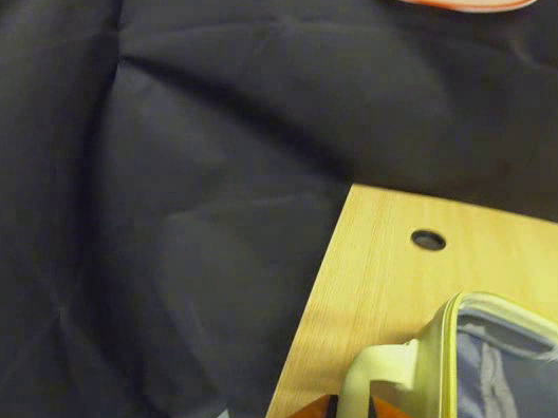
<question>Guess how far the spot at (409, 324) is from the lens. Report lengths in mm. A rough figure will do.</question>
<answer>351 millimeters.</answer>
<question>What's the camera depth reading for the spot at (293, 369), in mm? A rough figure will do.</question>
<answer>305 millimeters or so.</answer>
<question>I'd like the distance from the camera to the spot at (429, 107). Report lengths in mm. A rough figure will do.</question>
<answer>The spot at (429, 107) sits about 462 millimeters away.</answer>
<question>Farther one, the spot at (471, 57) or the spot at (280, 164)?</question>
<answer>The spot at (280, 164) is farther.</answer>
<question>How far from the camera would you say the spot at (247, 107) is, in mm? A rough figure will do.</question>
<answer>Estimated at 541 millimeters.</answer>
